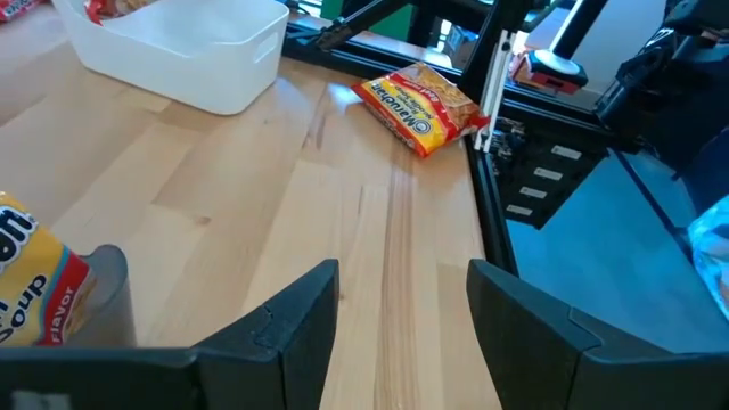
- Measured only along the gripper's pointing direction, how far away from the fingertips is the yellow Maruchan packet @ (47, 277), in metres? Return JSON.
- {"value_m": 0.033}
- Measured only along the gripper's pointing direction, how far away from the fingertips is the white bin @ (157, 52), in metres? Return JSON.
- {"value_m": 0.284}
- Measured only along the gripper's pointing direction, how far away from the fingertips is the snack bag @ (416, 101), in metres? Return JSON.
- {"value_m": 0.360}
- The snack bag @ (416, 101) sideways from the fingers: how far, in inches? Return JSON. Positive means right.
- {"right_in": 1.8}
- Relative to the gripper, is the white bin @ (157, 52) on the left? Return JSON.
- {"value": true}
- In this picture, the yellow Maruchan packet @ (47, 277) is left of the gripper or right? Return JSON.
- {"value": "left"}
